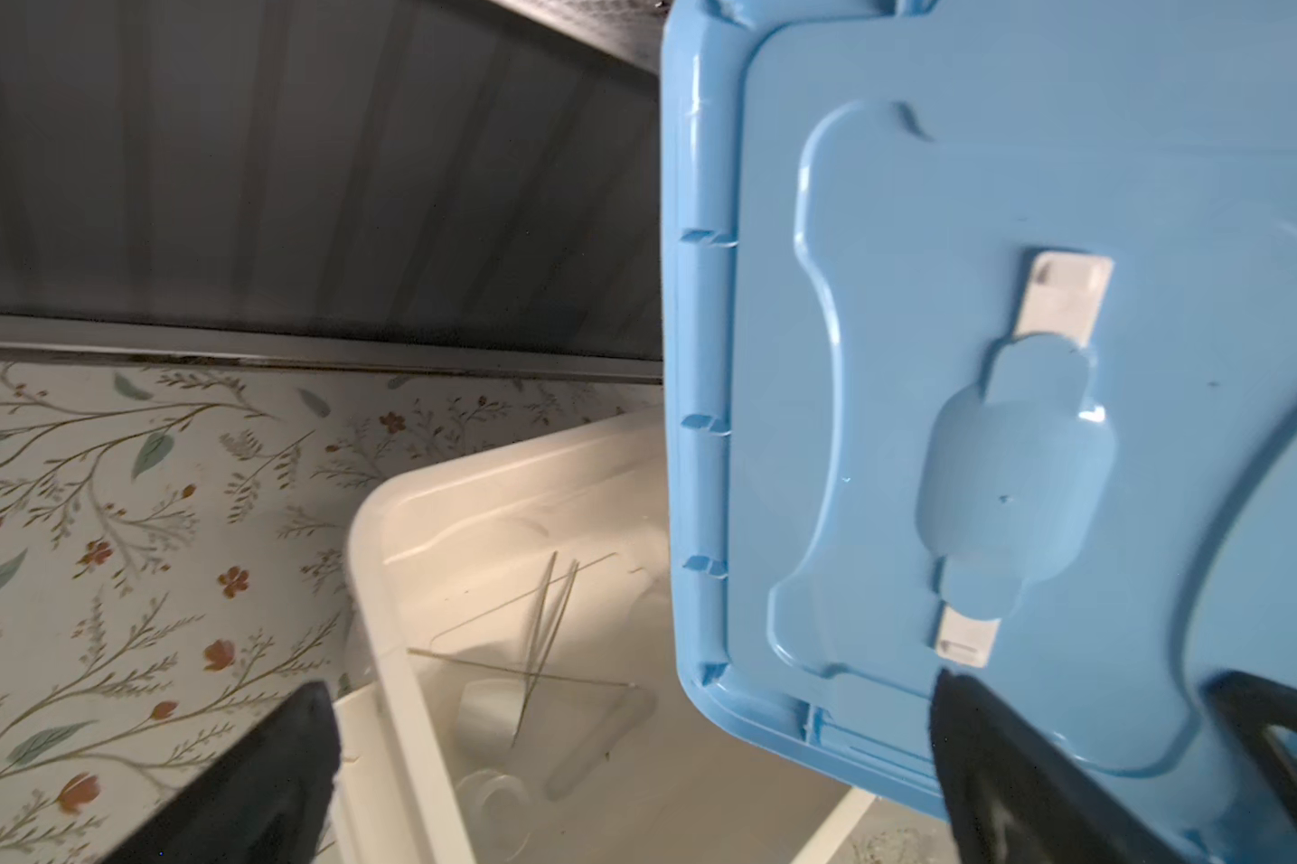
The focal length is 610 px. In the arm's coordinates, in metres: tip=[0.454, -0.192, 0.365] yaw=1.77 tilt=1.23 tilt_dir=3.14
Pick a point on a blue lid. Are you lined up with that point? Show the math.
Blue lid: at (1161, 61)
Spot straight below the gripper: (362, 841)
Gap right in the image ≈ 0.095 m
Gap up in the image ≈ 0.125 m
Image right, in the arm's axes = (cos(yaw), sin(yaw)) = (cos(1.77), sin(1.77)) = (-0.198, 0.980)
Image up, in the arm's axes = (-sin(yaw), cos(yaw)) = (-0.980, -0.198)
Move = gap right · image right + gap up · image up = 0.095 · (-0.198, 0.980) + 0.125 · (-0.980, -0.198) = (-0.141, 0.068) m
Target = tip + move = (0.454, -0.192) + (-0.141, 0.068) = (0.313, -0.124) m
Length of the move = √((-0.141)² + 0.068²) = 0.157 m
Lined up (within 0.02 m)? 0.157 ≥ 0.02, so no
